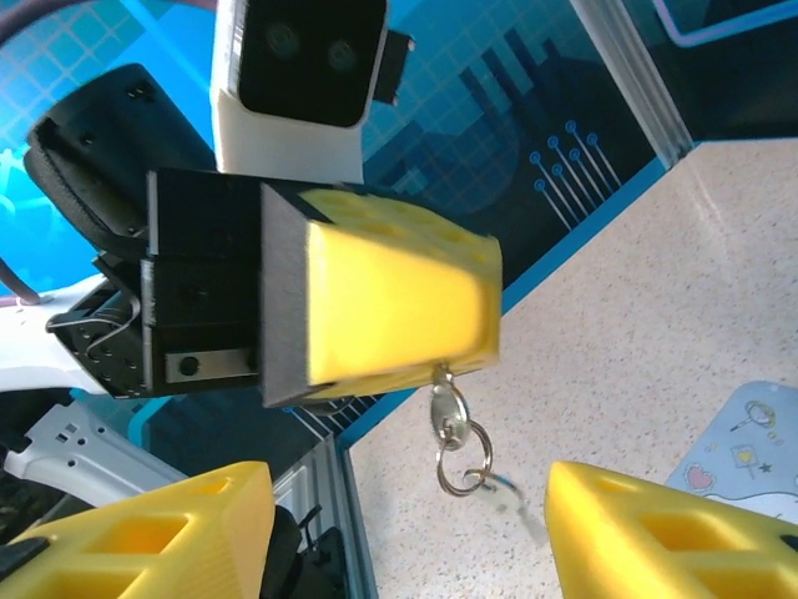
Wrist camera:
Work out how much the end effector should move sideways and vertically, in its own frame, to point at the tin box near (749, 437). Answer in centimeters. Shift 20.6 centimeters right and 12.6 centimeters down.
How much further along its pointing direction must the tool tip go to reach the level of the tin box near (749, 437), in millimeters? 156 millimeters or so.
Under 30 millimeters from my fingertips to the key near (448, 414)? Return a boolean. True
